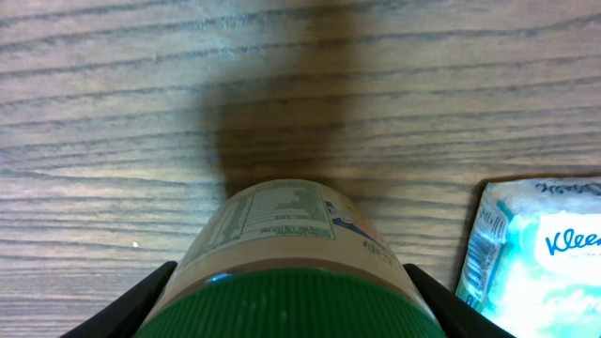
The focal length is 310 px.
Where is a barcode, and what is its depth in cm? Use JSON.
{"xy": [481, 248], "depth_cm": 12.0}
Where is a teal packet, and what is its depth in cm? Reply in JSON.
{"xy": [531, 276], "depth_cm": 10.7}
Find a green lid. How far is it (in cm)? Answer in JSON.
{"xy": [274, 303], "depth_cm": 5.5}
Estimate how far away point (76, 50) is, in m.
0.094
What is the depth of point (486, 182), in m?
0.120
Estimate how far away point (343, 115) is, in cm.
10.6
